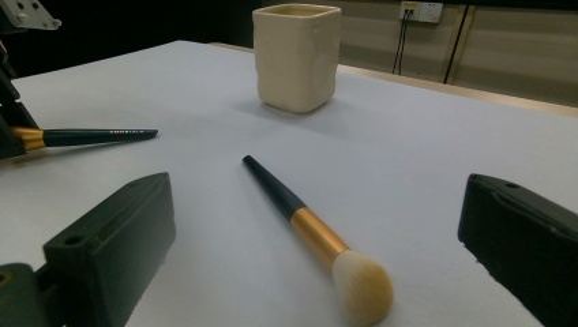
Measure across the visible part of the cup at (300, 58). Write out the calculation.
True size ≈ 9.5 cm
Edges: (255, 58), (337, 58)
Apparent size = 337 - 255 = 82 px
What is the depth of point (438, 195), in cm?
23.3
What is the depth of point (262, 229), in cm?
20.6
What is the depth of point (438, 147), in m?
0.290
